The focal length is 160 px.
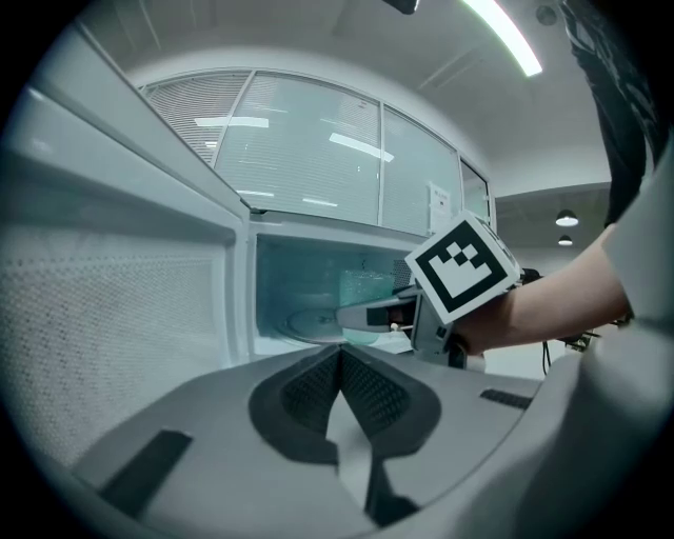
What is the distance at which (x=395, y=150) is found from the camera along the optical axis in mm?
1052

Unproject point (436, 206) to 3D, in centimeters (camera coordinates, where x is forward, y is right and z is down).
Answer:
(124.0, 88.2, -55.7)

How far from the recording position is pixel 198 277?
10.1cm

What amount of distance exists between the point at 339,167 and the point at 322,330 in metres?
0.991

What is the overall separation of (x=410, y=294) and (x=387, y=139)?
140.7 cm

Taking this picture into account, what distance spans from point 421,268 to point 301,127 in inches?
46.57

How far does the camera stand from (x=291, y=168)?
82.3 centimetres

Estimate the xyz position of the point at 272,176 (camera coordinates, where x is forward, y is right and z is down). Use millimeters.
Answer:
(793, -375, -528)

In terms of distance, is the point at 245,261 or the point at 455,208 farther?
the point at 455,208

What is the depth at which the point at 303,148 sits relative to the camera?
0.833 meters

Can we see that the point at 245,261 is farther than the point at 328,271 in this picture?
No

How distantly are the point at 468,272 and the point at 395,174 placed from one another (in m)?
1.255

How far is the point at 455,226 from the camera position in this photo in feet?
0.333

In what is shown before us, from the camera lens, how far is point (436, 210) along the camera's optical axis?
124.1 cm

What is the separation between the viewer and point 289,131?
0.789 metres

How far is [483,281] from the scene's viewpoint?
87 mm

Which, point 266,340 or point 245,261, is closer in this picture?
point 245,261
